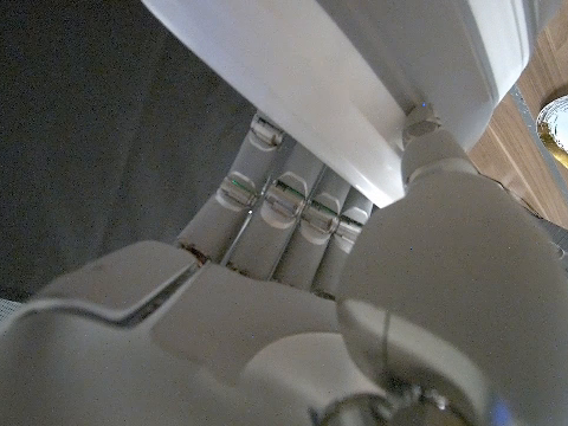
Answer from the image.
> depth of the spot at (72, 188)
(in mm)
576mm
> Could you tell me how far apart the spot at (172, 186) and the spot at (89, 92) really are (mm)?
195mm
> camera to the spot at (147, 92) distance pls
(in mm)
526mm
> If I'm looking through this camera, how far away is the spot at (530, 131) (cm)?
42.7cm
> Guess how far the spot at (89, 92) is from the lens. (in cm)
51.5cm
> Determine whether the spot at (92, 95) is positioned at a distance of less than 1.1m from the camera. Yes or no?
yes
